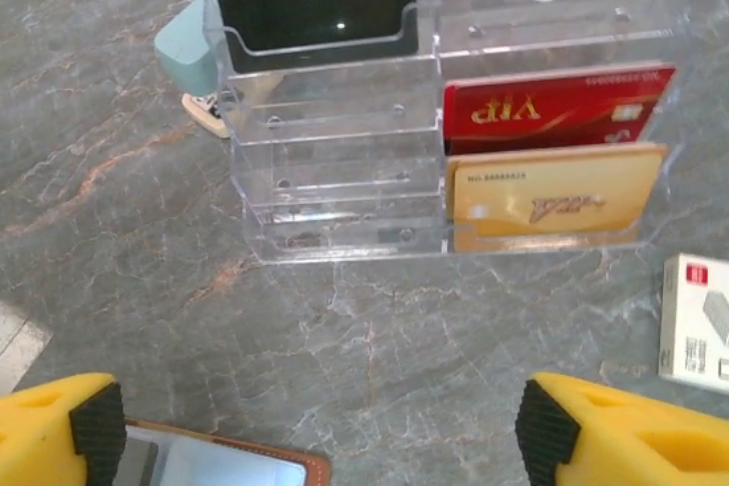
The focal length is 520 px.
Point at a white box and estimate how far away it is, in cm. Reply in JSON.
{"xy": [700, 323], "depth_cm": 22.3}
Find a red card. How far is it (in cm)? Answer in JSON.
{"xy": [552, 107], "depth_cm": 22.4}
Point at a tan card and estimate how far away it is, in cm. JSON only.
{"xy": [552, 191], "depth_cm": 23.3}
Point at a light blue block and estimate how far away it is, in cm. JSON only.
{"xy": [184, 45], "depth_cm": 26.4}
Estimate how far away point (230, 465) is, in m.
0.24
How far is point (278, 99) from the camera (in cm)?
24.6
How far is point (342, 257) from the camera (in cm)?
27.8
